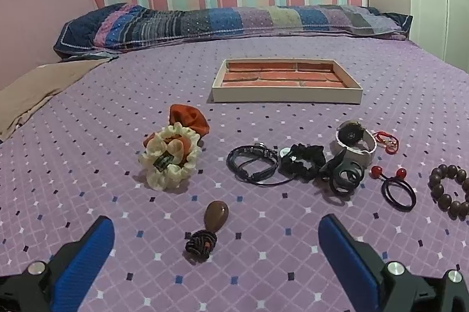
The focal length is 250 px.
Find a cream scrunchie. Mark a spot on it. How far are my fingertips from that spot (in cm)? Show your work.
Where the fingertips would meet: at (214, 207), depth ≈ 13.1 cm
Cream scrunchie: at (170, 177), depth ≈ 30.2 cm
Forward = object depth − fingertip depth = 30.2 − 13.1 = 17.1 cm
Right of the fingertips ≈ -5.5 cm
Down from the fingertips ≈ 0.8 cm
Total distance = √(forward² + right² + down²) = √(17.1² + (-5.5)² + 0.8²) = 18.0 cm
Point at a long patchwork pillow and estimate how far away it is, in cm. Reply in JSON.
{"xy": [116, 28], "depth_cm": 128.9}
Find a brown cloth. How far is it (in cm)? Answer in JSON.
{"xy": [11, 107], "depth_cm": 62.1}
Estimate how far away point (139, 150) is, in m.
0.391
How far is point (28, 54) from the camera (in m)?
0.994
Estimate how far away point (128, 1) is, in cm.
169.0
